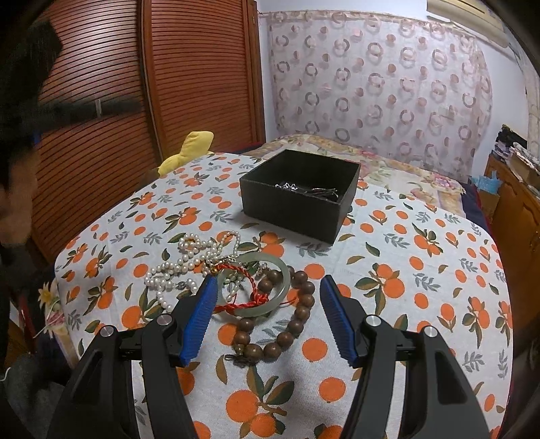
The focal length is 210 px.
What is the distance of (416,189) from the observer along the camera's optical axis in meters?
0.880

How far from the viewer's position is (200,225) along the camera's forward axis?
0.911 ft

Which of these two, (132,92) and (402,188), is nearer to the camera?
(132,92)

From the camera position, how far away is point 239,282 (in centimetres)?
20.0

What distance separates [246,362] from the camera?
5.41 inches

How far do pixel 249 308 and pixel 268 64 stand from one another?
245.4 centimetres

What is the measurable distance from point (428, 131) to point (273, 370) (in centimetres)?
216.2

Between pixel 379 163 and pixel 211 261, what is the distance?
1.245m

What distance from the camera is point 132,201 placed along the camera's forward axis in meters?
0.350

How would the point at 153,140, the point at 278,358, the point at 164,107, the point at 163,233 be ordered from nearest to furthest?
the point at 278,358
the point at 163,233
the point at 164,107
the point at 153,140

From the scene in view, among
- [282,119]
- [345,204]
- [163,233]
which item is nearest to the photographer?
[345,204]

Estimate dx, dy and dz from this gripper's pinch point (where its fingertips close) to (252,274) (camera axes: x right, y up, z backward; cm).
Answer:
(-1.7, -1.1, -8.0)

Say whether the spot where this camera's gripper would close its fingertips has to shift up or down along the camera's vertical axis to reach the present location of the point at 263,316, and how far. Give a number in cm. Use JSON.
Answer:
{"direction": "down", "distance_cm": 4.2}

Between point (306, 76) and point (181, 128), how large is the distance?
1.571 m

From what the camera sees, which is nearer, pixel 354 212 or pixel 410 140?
pixel 354 212

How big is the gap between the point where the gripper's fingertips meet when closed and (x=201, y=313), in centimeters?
5.1

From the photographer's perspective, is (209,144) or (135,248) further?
(209,144)

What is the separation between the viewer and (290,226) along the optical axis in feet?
0.829

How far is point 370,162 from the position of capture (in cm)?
113.1

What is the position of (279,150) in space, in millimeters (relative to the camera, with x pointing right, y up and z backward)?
(67, 462, -1180)

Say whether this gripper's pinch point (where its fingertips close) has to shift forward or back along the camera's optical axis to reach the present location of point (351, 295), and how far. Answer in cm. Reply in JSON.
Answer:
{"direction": "forward", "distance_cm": 5.1}

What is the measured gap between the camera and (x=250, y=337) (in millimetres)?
156

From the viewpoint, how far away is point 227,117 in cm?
107.8

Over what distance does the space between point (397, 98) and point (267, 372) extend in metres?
2.139

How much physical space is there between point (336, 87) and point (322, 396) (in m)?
2.199

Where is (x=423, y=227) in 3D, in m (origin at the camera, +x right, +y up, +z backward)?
(0.228, 0.000, -0.245)

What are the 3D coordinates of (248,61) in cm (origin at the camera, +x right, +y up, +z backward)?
(-12.5, 105.1, -99.8)
